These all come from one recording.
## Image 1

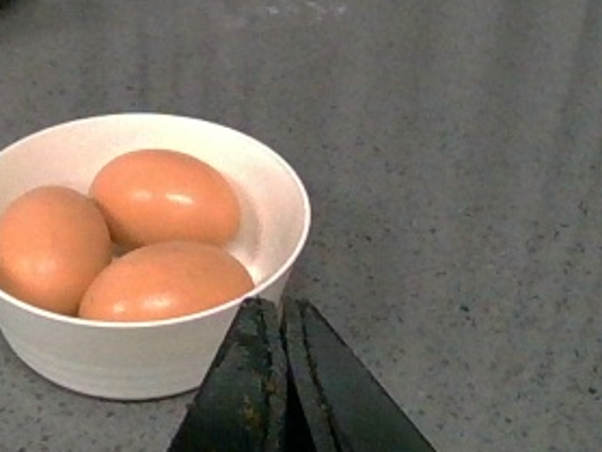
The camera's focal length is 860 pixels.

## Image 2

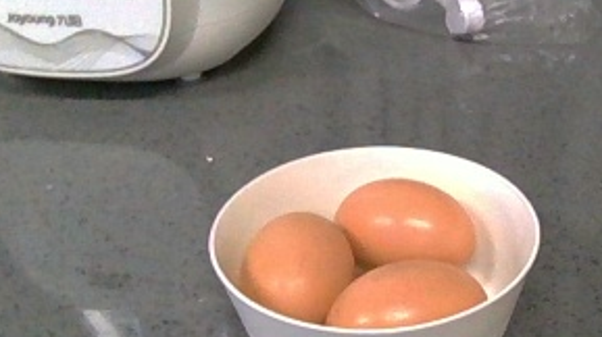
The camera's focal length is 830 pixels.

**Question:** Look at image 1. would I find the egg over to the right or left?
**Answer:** left

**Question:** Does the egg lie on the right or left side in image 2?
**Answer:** right

